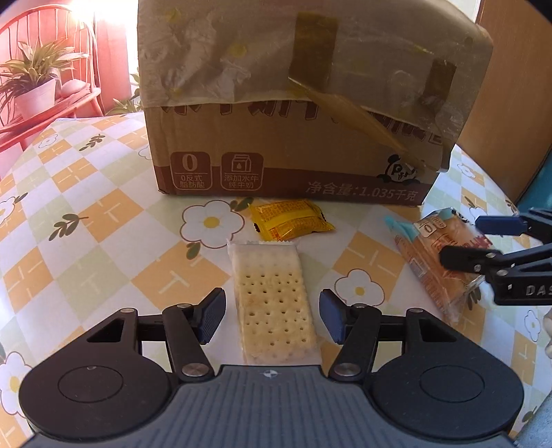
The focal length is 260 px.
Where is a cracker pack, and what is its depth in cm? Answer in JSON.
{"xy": [274, 303], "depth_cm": 15.1}
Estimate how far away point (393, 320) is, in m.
0.093
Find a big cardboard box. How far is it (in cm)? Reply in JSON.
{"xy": [304, 103], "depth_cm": 17.3}
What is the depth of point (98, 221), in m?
0.207
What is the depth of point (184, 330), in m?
0.081
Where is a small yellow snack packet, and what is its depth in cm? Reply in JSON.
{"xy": [289, 220], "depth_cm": 21.6}
